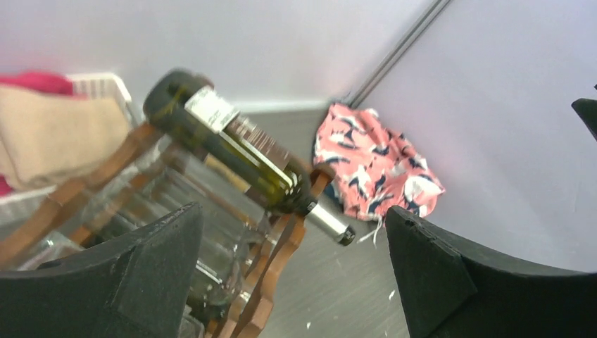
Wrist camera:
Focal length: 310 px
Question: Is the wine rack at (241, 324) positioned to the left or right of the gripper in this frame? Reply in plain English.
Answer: Left, that's it.

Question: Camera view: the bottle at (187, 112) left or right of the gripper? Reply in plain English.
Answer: Going by the photo, left.

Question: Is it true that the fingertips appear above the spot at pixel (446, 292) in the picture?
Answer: Yes.

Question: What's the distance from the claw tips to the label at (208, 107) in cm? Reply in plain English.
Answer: Around 21.6 cm to the label at (208, 107).

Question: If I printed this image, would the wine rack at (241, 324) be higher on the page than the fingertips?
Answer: No.

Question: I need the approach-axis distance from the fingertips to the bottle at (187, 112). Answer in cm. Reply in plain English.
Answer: 16.9 cm more.

